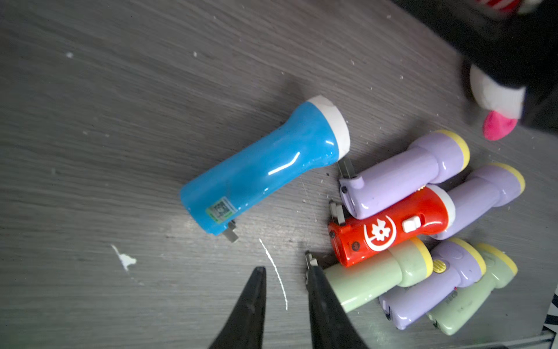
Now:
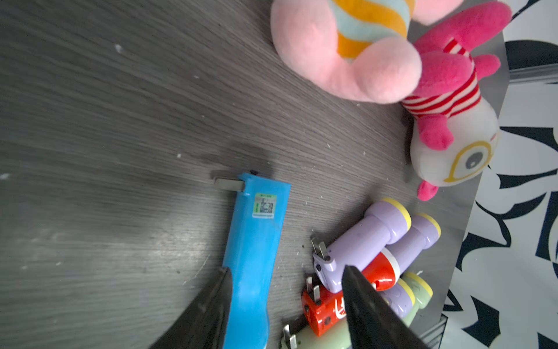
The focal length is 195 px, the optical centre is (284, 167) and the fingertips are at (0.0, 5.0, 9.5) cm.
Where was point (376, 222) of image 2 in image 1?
[421, 152]
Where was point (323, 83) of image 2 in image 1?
out of view
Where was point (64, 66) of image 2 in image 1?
out of view
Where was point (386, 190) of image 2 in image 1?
[438, 129]
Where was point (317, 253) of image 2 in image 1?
[343, 175]
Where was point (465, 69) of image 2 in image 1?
out of view
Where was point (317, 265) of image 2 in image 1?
[343, 188]
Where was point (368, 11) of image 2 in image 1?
out of view
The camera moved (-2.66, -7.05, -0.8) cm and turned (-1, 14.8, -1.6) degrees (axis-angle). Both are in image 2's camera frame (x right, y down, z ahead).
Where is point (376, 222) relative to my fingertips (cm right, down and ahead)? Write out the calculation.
In image 1: (421, 152)
Lens distortion: small, but non-square pixels can throw off triangulation
Depth by eye ≈ 21.4 cm
Right of the camera ≈ 10.1 cm
Down from the camera ≈ 5.6 cm
From the fingertips = (right, down, depth) - fingertips = (10.1, 5.6, 21.4) - (0.0, 5.0, 9.5) = (10.1, 0.6, 11.9) cm
Would closing now pinch that exact spot? no
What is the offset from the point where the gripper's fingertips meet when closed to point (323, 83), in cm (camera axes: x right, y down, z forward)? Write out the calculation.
In image 1: out of view, so can't triangulate
Depth by eye ≈ 13.0 cm
Right of the camera ≈ 2.6 cm
Down from the camera ≈ -5.2 cm
From the fingertips = (right, down, depth) - fingertips = (2.6, -5.2, 13.0) - (0.0, 5.0, 9.5) = (2.6, -10.2, 3.5) cm
Would closing now pinch that exact spot? no
